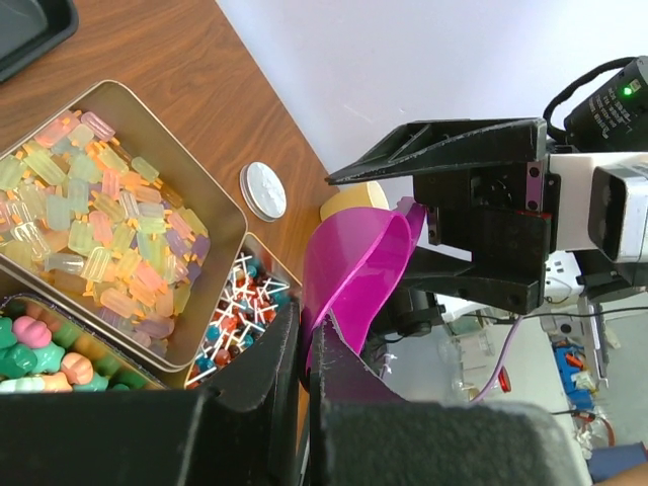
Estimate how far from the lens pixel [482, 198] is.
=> 26.1 cm.
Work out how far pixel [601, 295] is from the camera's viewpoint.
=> 51.5 cm.
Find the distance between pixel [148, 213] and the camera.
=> 37.1 cm.
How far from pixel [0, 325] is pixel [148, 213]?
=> 16.1 cm.
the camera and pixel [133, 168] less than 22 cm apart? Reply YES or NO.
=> NO.
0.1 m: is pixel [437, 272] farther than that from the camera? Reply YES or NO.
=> YES.
